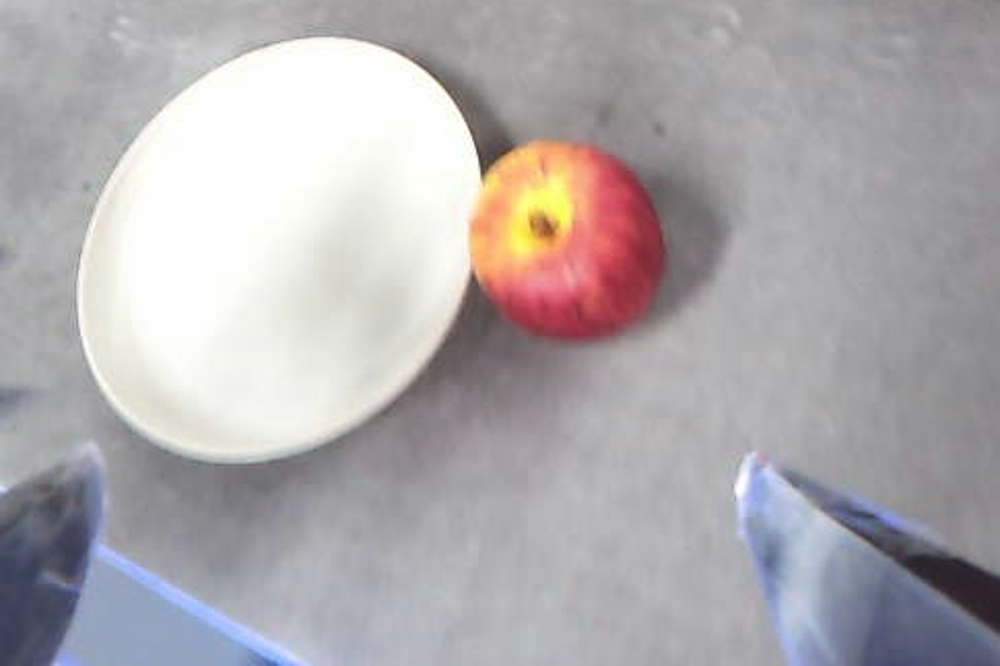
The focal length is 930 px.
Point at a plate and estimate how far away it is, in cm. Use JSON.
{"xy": [279, 242], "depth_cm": 44.3}
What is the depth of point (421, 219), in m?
0.414
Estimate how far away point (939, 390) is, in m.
0.320
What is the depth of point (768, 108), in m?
0.379
